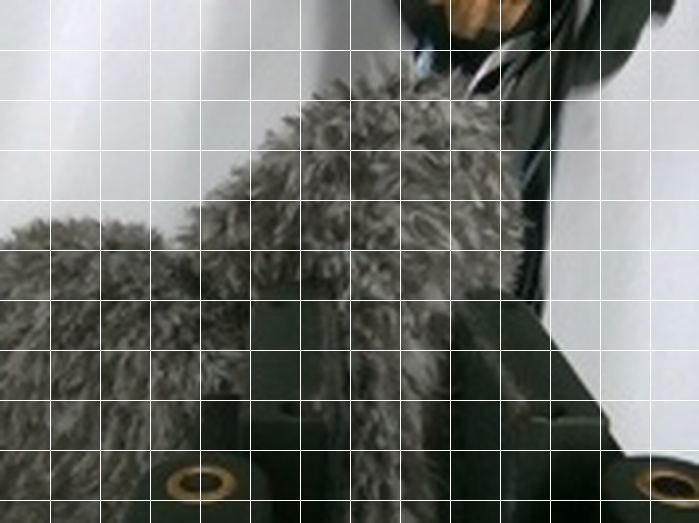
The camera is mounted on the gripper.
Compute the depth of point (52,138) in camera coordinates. 20.5 cm
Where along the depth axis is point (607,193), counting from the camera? 21.1 cm
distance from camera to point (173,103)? 21.0 cm
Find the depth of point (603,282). 20.3 cm
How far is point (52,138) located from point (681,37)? 16.3 cm
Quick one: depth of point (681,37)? 22.8 cm
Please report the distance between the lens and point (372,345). 8.8 cm
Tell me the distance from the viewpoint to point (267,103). 21.2 cm
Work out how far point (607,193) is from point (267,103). 8.6 cm
